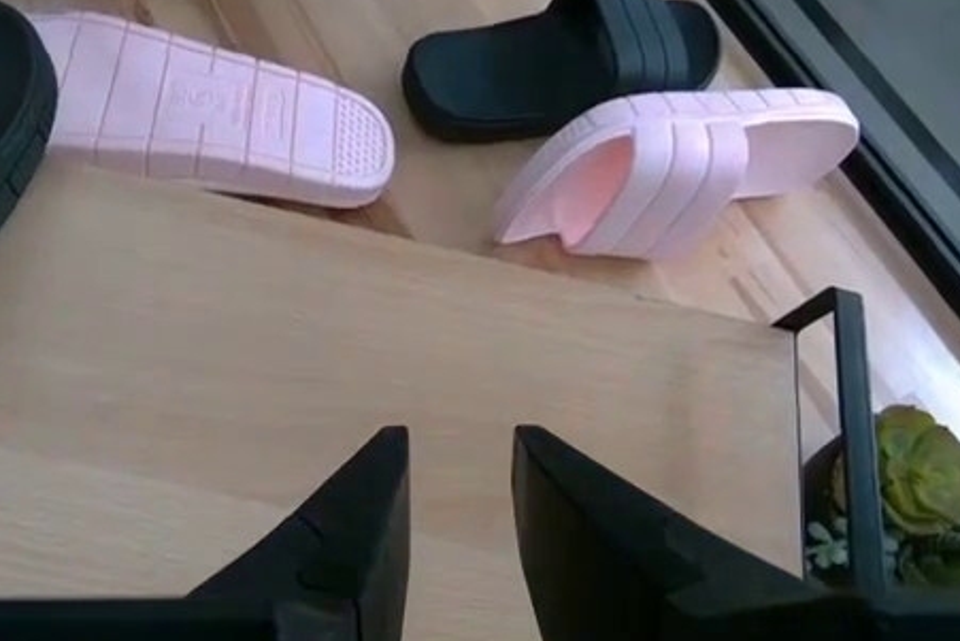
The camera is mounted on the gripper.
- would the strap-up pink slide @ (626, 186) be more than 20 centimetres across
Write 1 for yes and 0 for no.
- 0
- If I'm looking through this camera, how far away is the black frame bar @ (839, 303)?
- 24.0 centimetres
